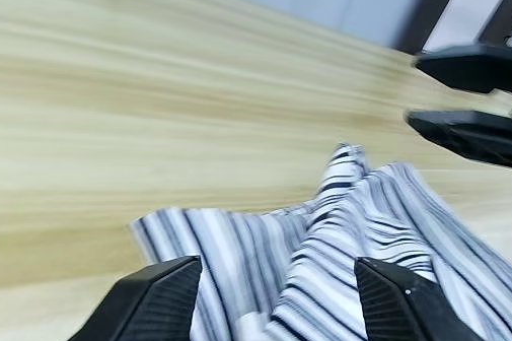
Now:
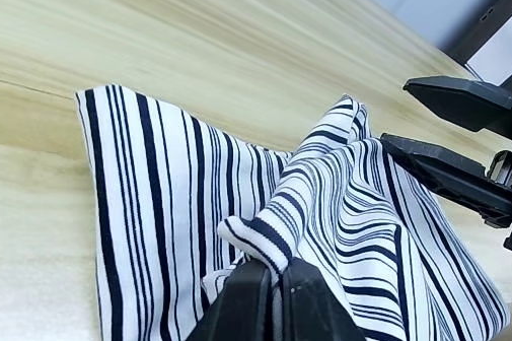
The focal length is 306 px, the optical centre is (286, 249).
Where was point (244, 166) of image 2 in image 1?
[276, 238]
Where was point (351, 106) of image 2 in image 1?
[347, 152]
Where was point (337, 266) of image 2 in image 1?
hidden
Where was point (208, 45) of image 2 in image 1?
[204, 126]
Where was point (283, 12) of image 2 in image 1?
[255, 71]
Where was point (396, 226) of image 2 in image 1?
[428, 256]
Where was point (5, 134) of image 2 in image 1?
[71, 269]
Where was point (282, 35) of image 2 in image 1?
[261, 93]
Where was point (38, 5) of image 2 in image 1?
[57, 139]
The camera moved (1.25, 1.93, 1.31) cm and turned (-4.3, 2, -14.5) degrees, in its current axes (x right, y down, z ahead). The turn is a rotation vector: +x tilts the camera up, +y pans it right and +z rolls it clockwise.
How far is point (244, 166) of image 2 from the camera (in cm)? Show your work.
Same point in image 1: (276, 238)
Lens distortion: small
Corrected for the turn = (276, 238) rotated by (4.3, -2, 14.5) degrees = (271, 212)
Disparity in y = 212 - 166 = 46 px
Pixels from centre = 212 - 249 = -37 px
Depth = (focal length * move down - pixels from centre * move ahead) / disparity = (306 * 1.93 - (-37) * 1.31) / 46 = (590.58 - (-48.47)) / 46 = 639.05 / 46 = 13.9 cm
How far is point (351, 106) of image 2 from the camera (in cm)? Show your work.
Same point in image 1: (347, 152)
Lens distortion: small
Corrected for the turn = (347, 152) rotated by (4.3, -2, 14.5) degrees = (363, 145)
Disparity in y = 145 - 106 = 39 px
Pixels from centre = 145 - 249 = -104 px
Depth = (focal length * move down - pixels from centre * move ahead) / disparity = (306 * 1.93 - (-104) * 1.31) / 39 = (590.58 - (-136.24)) / 39 = 726.82 / 39 = 18.6 cm
